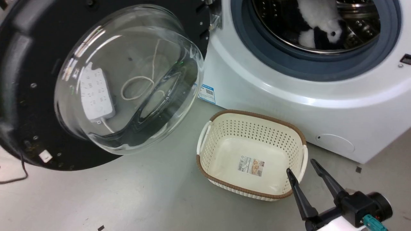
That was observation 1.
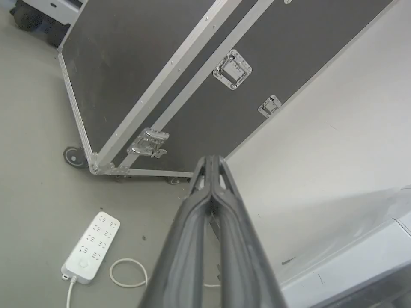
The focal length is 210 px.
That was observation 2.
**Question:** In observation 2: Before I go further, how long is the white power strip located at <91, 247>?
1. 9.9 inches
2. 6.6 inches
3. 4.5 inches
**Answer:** 1

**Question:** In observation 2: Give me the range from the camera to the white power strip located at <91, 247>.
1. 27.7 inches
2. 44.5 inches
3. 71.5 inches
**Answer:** 1

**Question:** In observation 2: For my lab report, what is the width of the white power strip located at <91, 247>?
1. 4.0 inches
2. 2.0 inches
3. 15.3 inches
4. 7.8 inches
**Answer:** 1

